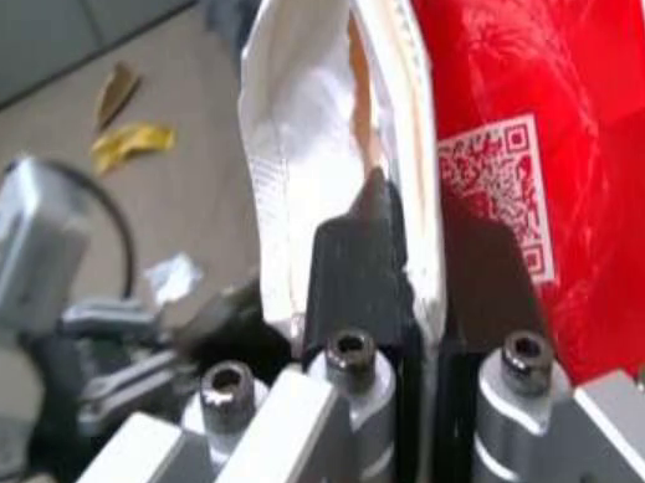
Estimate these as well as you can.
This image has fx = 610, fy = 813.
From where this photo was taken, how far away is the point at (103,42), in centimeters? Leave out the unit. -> 196.8
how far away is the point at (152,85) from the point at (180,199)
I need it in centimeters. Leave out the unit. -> 52.0
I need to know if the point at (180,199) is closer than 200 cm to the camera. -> yep
